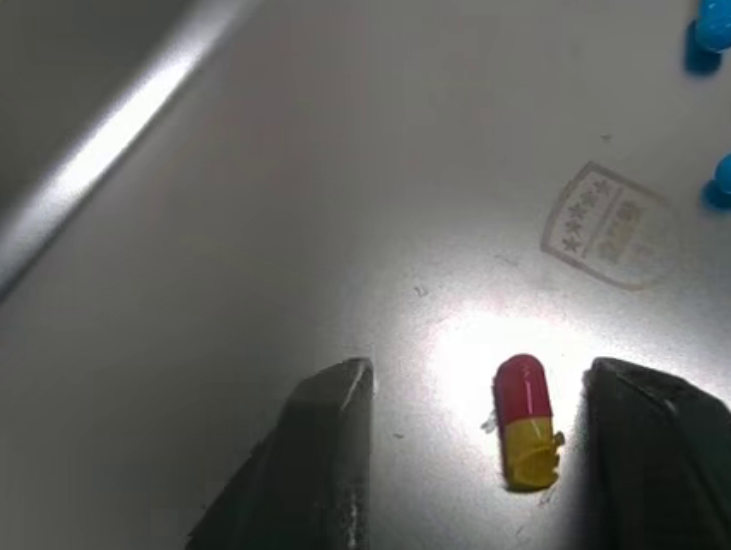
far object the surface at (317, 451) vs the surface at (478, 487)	the surface at (478, 487)
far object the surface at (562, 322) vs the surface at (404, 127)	the surface at (404, 127)
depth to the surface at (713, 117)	11.8 centimeters
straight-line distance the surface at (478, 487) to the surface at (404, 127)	6.7 centimeters
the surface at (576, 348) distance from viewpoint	10.5 centimeters
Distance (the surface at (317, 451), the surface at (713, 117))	9.6 centimeters
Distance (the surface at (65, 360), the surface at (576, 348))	8.4 centimeters
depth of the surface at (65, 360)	11.6 centimeters
